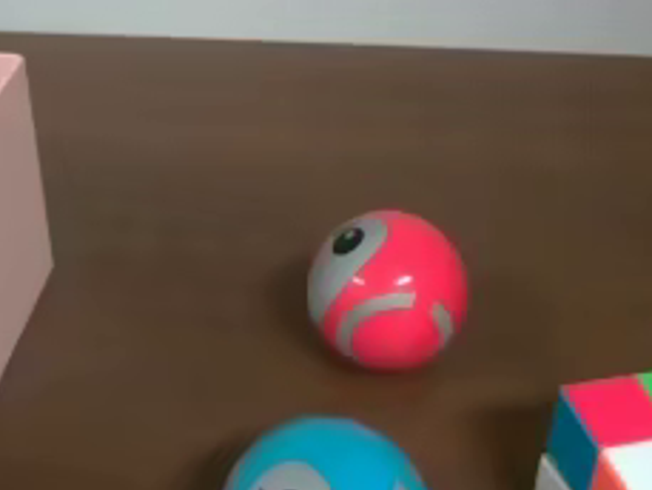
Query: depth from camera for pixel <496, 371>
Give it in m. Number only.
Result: 0.369
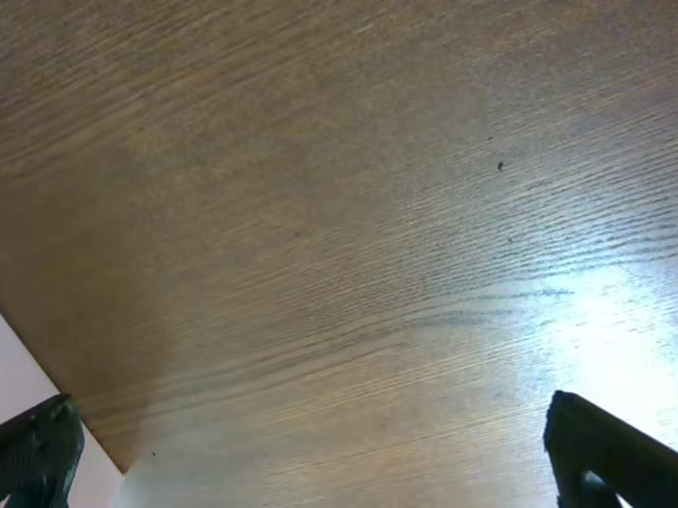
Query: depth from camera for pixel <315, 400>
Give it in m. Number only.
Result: 0.295
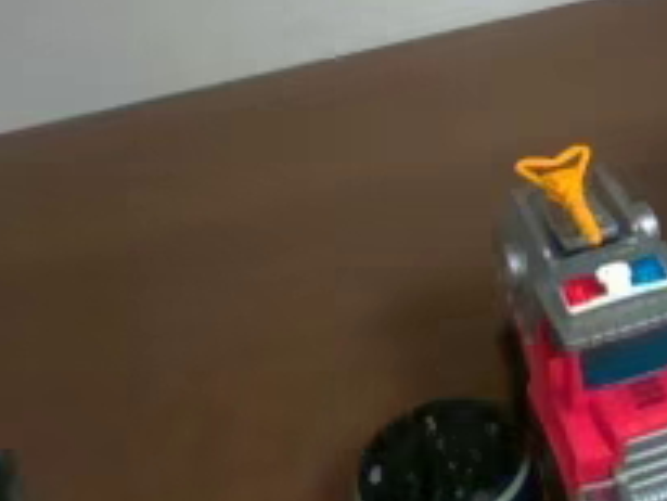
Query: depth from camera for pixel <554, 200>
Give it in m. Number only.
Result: 0.321
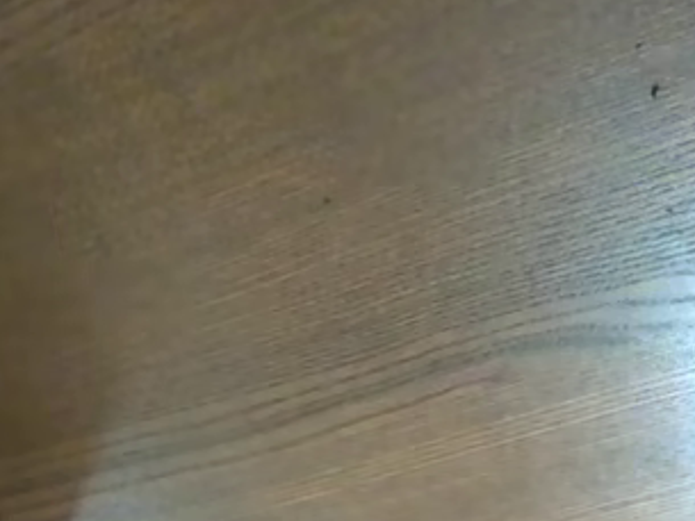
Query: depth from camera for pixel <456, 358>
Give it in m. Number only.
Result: 0.275
